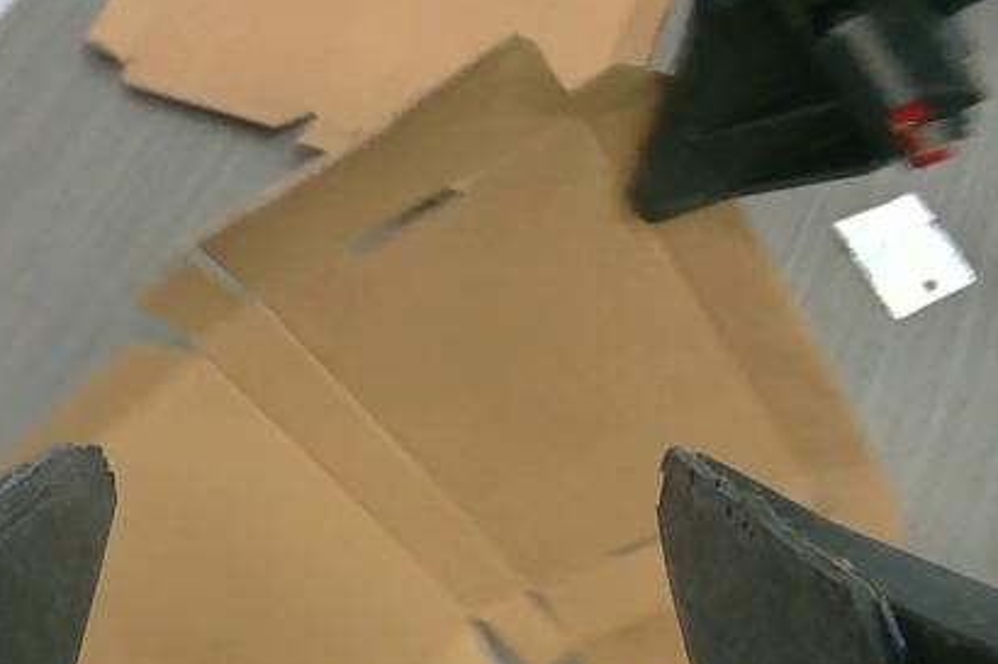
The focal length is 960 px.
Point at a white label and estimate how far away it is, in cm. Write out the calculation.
Pixel: (914, 261)
Endpoints: (877, 211), (937, 300)
Apparent size = sqrt((937 - 877)^2 + (300 - 211)^2) = 107 px
Real size ≈ 6.0 cm
Depth = focal length * real size / apparent size = 960 * 6.0 / 107 = 53.8 cm
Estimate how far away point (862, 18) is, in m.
0.211
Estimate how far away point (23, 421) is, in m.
0.517
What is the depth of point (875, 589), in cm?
8.6
